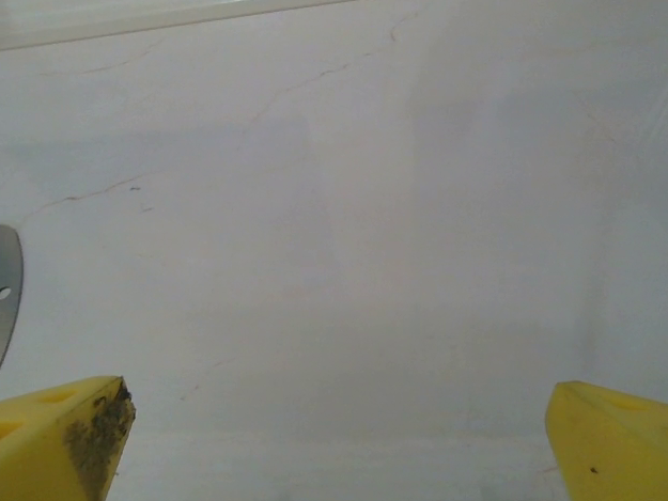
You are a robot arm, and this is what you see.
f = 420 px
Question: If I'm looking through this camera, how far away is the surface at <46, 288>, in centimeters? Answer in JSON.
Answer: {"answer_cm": 21.5}

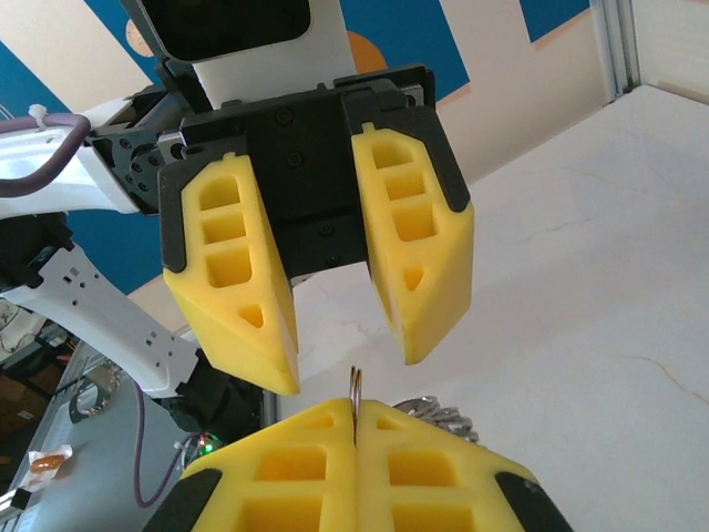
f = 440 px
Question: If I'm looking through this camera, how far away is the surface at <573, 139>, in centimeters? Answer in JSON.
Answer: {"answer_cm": 67.8}

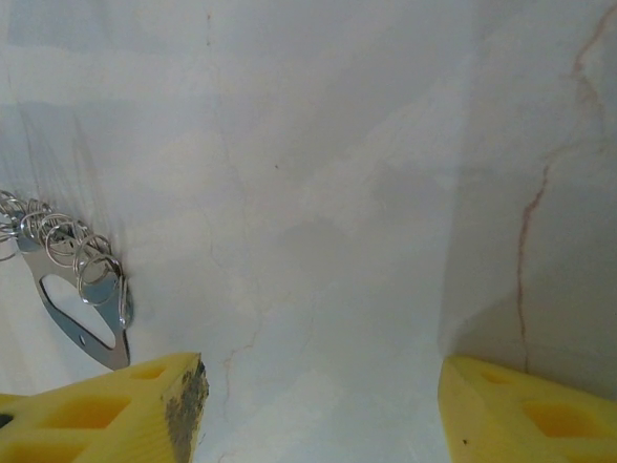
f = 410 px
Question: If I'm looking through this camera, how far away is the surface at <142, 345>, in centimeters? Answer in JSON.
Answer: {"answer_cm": 20.5}

